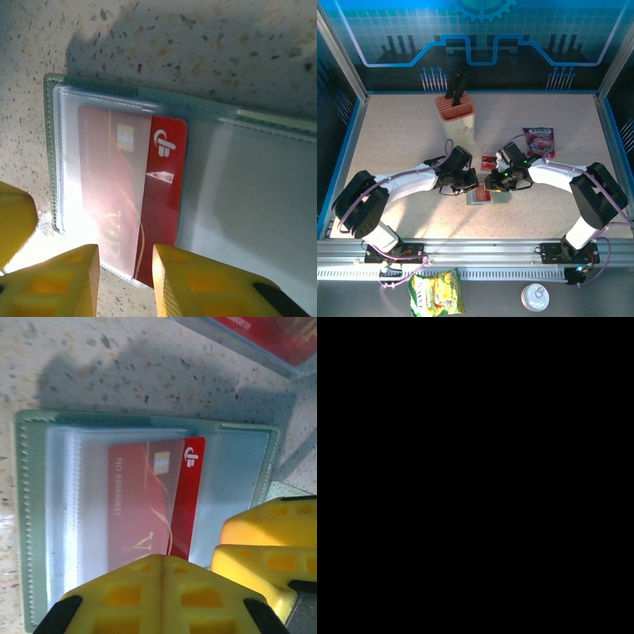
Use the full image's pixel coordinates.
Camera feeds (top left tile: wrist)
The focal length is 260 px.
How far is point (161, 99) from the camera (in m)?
0.106
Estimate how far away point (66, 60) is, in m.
0.135
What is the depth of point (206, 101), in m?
0.096
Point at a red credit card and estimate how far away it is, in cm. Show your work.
Position in the image: (164, 192)
Endpoints: (142, 200), (180, 204)
Span in pixels = √((180 - 142)² + (204 - 200)²) = 38 px
Physical span ≈ 1.7 cm
Distance from the camera = focal length · physical span / span in pixels = 260 · 1.7 / 38 = 11.6 cm
